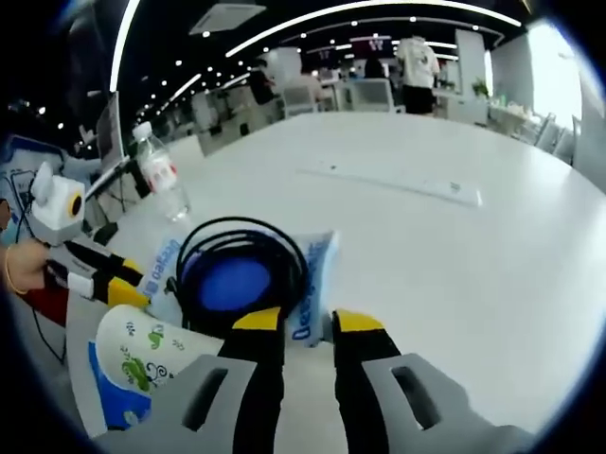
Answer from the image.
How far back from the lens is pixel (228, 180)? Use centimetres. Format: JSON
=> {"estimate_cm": 38.1}
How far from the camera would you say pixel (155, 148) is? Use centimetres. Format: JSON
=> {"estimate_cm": 23.3}
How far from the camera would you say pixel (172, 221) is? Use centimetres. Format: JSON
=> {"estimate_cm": 29.9}
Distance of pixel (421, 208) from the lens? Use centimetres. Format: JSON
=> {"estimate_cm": 20.6}
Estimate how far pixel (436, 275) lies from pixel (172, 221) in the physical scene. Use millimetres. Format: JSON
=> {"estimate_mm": 383}
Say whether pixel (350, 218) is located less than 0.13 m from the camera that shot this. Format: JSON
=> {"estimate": false}
